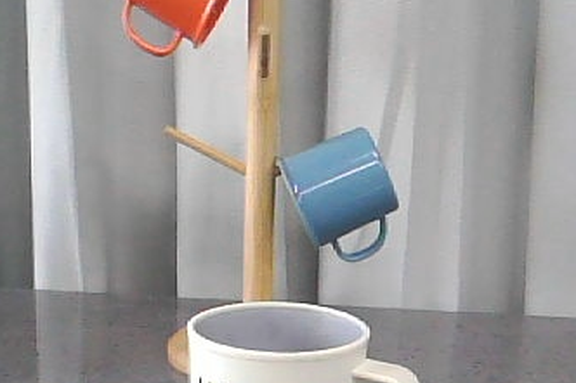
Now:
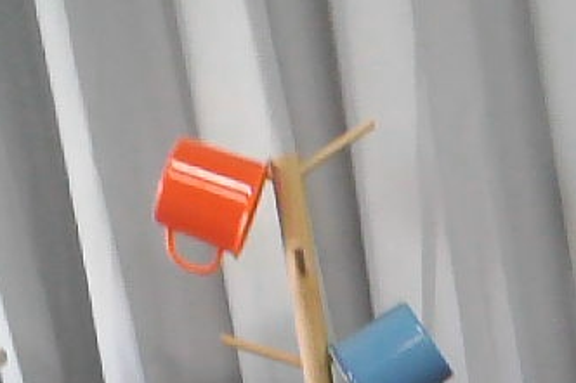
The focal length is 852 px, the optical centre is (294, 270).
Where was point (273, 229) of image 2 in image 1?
[239, 35]
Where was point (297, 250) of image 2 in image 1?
[264, 38]
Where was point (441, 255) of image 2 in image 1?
[404, 101]
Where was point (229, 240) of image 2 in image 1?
[191, 24]
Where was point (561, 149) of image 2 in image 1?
[546, 12]
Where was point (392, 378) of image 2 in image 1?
[336, 195]
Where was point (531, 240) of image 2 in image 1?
[497, 103]
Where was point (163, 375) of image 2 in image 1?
[95, 180]
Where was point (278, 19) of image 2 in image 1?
out of view
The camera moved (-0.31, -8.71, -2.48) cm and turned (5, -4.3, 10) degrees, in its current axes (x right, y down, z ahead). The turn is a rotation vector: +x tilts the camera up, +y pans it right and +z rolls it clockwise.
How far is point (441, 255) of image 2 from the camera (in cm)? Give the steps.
Match in image 1: (404, 101)
Lens distortion: small
With the camera's turn undone = (404, 101) rotated by (-5, 4.3, -10) degrees = (443, 153)
Parallax in y = 153 - 255 = -102 px
Pixels from centre = 153 - 270 = -117 px
Depth = (focal length × move down - pixels from centre × move ahead) / parallax = (852 × (-8.71) - (-117) × (-2.48)) / (-102) = (-7420.92 - 290.16) / (-102) = -7711.08 / (-102) = 75.6 cm
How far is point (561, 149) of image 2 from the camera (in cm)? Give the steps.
Match in image 1: (546, 12)
Lens distortion: small
With the camera's turn undone = (546, 12) rotated by (-5, 4.3, -10) degrees = (567, 41)
Parallax in y = 41 - 149 = -108 px
Pixels from centre = 41 - 270 = -229 px
Depth = (focal length × move down - pixels from centre × move ahead) / parallax = (852 × (-8.71) - (-229) × (-2.48)) / (-108) = (-7420.92 - 567.92) / (-108) = -7988.84 / (-108) = 74.0 cm
